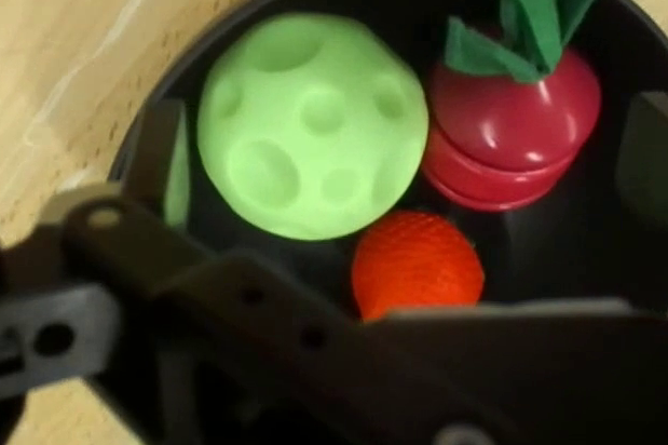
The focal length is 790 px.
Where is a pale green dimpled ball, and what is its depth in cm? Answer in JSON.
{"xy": [310, 127], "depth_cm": 19.9}
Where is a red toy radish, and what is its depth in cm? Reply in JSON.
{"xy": [519, 117], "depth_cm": 21.2}
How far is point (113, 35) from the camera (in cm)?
24.6
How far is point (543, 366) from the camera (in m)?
0.09
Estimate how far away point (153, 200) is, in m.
0.12
